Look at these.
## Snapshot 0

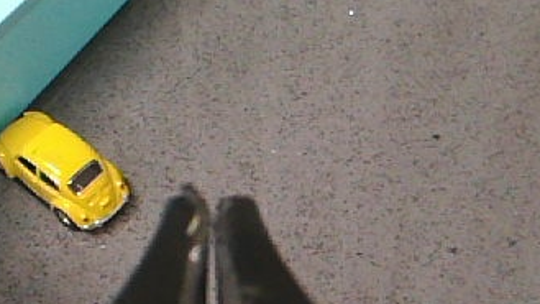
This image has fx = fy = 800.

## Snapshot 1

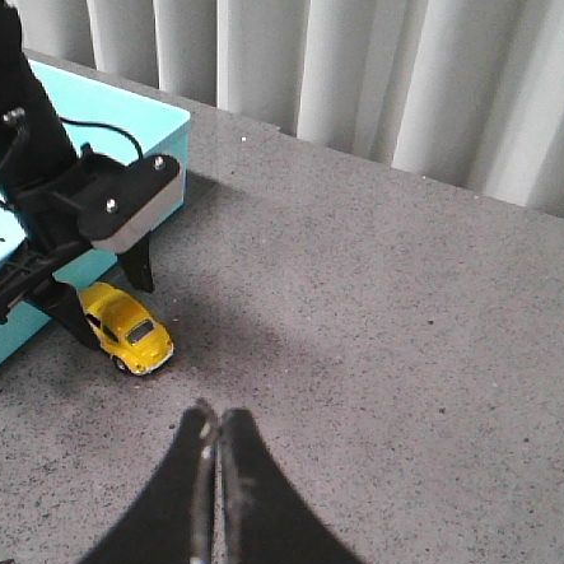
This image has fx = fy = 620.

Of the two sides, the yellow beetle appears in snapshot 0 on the left.
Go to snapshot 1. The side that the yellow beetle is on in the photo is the left.
